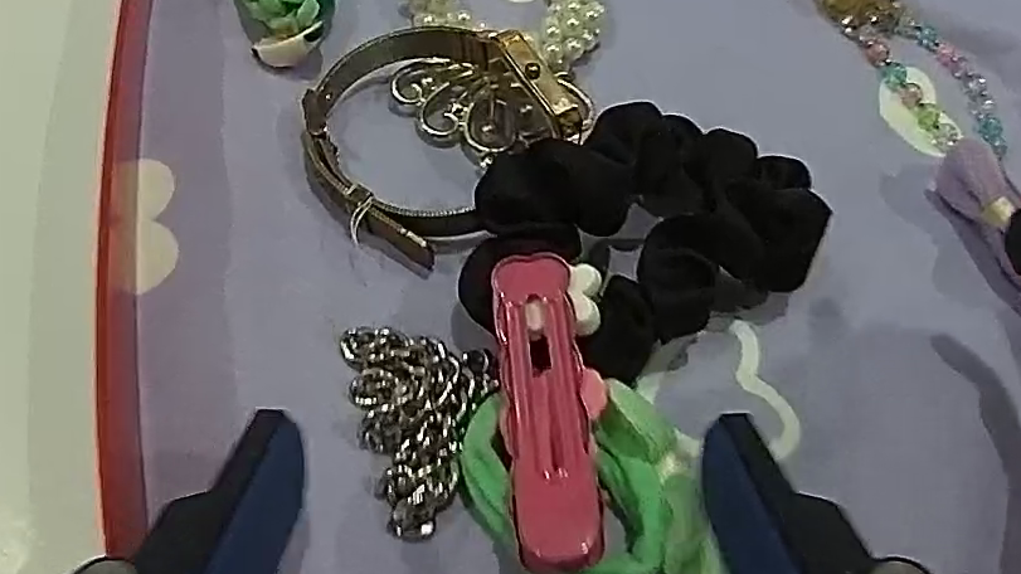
Trimming the image upward from its lower edge, which of the black scrunchie or the pink clip is the first to be trimmed off?

the pink clip

If I push the black scrunchie from its right side, will it move away from the centre or toward the centre of the photo?

toward the centre

Does the black scrunchie appear somewhere other than left of the photo's centre?

yes

